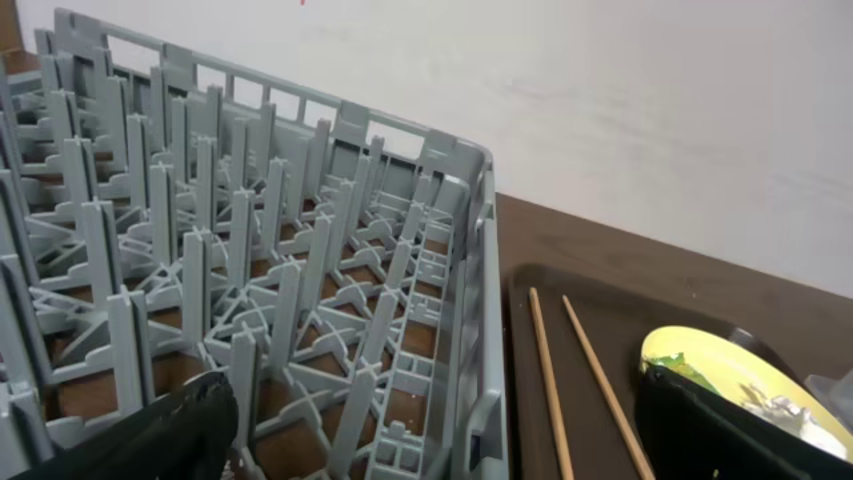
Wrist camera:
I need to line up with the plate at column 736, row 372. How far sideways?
29.2 centimetres to the right or so.
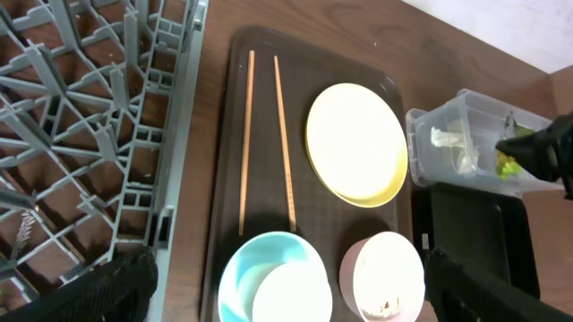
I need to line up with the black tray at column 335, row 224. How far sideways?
6.3 centimetres to the right or so.
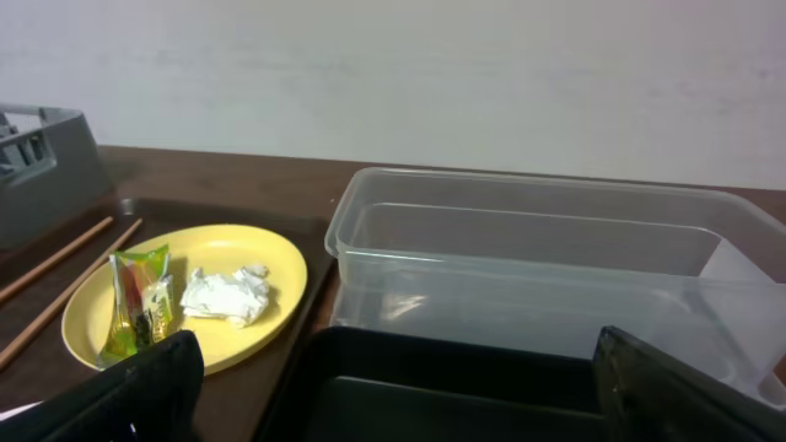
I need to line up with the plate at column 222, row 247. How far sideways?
17.1 centimetres to the left or so.
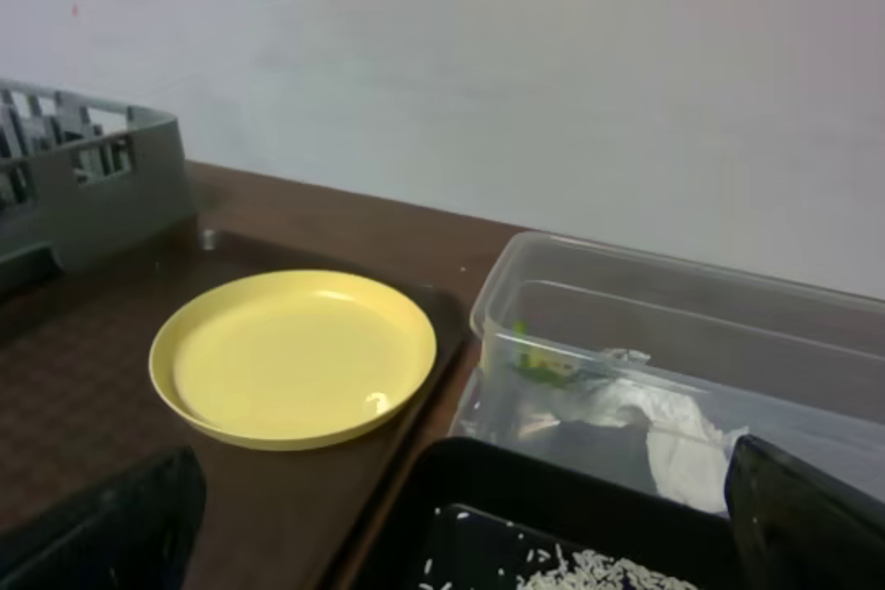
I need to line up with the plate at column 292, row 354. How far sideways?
11.6 centimetres to the left or so.
